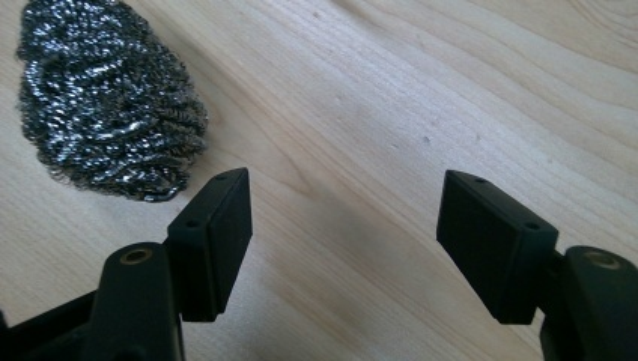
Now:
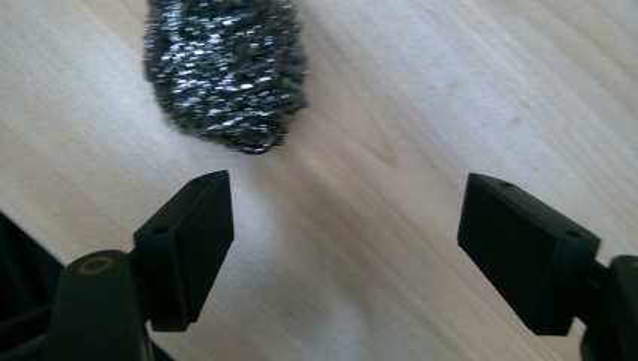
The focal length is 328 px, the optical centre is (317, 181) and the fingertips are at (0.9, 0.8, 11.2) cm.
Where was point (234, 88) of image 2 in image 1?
[105, 136]
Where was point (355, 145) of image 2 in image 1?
[272, 181]
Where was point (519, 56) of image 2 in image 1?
[416, 79]
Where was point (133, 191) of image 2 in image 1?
[50, 259]
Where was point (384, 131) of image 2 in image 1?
[298, 165]
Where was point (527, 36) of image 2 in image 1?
[421, 62]
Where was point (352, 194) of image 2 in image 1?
[275, 232]
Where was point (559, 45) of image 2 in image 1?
[452, 66]
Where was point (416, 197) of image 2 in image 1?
[340, 227]
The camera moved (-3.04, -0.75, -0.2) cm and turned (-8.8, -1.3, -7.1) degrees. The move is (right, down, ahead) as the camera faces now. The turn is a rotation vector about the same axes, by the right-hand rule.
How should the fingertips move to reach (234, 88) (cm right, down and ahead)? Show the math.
Same point in image 1: (105, 136)
Lens distortion: small
With the camera's turn undone = (105, 136) rotated by (8.8, 1.3, 7.1) degrees = (118, 58)
Shift in x = 118 - 234 = -116 px
Pixels from centre = 118 - 317 = -199 px
Depth = (focal length · move right - pixels from centre · move ahead) / shift = (328 · (-3.04) - (-199) · (-0.2)) / (-116) = (-997.12 - 39.8) / (-116) = -1036.92 / (-116) = 8.9 cm
Right of the camera = (x - centre x) · depth / focal length = (234 - 317) · 8.9 / 328 = -2.3 cm
Down from the camera = (y - centre y) · depth / focal length = (88 - 181) · 8.9 / 328 = -2.5 cm
Offset = (right, down, depth) - fingertips = (-2.3, -2.5, 8.9) - (0.9, 0.8, 11.2) = (-3.2, -3.3, -2.3) cm
Between the fingers? no
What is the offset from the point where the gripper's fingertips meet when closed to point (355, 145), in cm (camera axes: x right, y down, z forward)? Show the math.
Same point in image 1: (272, 181)
Lens distortion: small
With the camera's turn undone = (272, 181) rotated by (8.8, 1.3, 7.1) degrees = (283, 125)
Shift in x = 283 - 355 = -72 px
Pixels from centre = 283 - 317 = -34 px
Depth = (focal length · move right - pixels from centre · move ahead) / shift = (328 · (-3.04) - (-34) · (-0.2)) / (-72) = (-997.12 - 6.8) / (-72) = -1003.92 / (-72) = 13.9 cm
Right of the camera = (x - centre x) · depth / focal length = (355 - 317) · 13.9 / 328 = 1.6 cm
Down from the camera = (y - centre y) · depth / focal length = (145 - 181) · 13.9 / 328 = -1.5 cm
Offset = (right, down, depth) - fingertips = (1.6, -1.5, 13.9) - (0.9, 0.8, 11.2) = (0.7, -2.3, 2.7) cm
Between the fingers? no
